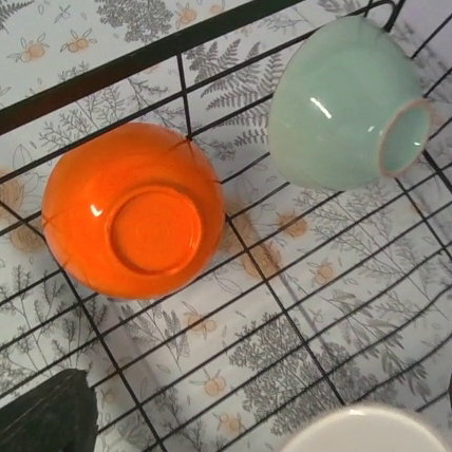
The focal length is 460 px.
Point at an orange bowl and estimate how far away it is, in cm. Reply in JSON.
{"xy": [131, 195], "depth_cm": 24.7}
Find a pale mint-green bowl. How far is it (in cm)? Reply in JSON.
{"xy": [349, 121], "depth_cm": 27.6}
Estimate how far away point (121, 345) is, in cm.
32.3
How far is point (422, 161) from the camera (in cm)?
39.4
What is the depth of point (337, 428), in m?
0.270
